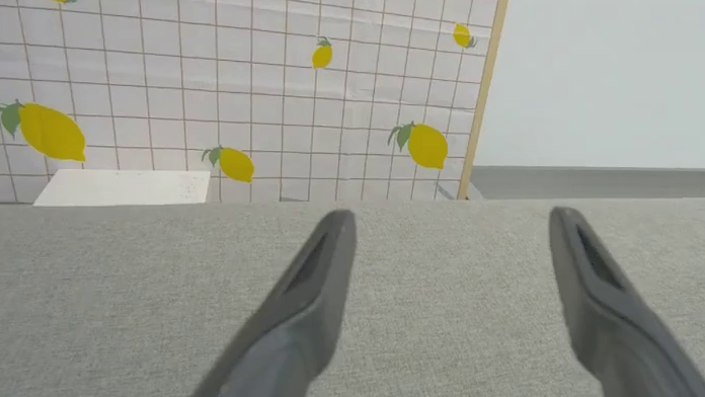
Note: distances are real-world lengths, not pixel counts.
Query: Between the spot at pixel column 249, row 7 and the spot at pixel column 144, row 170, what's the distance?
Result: 32.0 centimetres
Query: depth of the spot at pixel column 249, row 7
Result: 77.3 centimetres
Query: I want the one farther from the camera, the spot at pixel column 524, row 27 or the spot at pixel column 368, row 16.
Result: the spot at pixel column 524, row 27
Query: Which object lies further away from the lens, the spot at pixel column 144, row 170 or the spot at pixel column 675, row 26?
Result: the spot at pixel column 675, row 26
